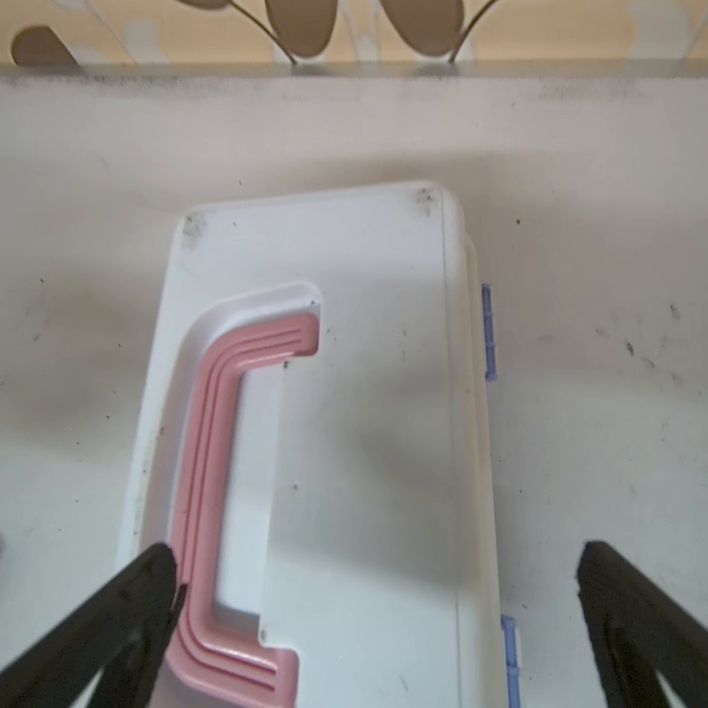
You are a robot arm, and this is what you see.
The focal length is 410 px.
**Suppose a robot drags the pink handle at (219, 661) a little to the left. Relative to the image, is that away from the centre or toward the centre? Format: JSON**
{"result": "away from the centre"}

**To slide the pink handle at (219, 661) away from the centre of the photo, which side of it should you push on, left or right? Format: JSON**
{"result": "right"}

